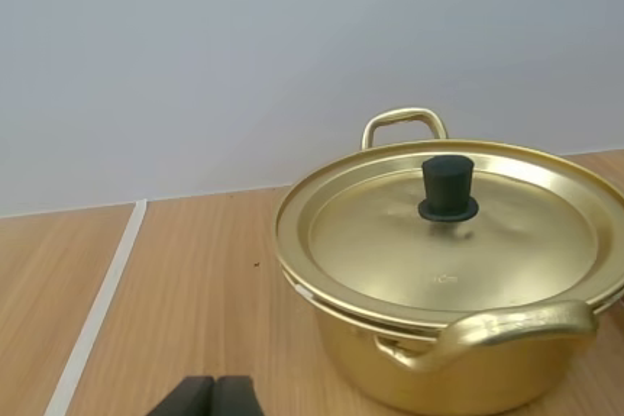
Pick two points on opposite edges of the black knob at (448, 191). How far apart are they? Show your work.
Actual size ≈ 3.1 cm
Opposite edges: (448, 155), (448, 222)
Size in pixels = 222 − 155 = 67 px
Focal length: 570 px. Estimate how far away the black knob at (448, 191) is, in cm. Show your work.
Depth = focal length × actual size / size in pixels = 570 × 3.1 / 67 = 26.4 cm
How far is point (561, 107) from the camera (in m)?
0.449
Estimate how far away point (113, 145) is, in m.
0.468
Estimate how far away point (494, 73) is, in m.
0.434
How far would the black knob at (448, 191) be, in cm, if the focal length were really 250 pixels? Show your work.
Depth = focal length × actual size / size in pixels = 250 × 3.1 / 67 = 11.6 cm
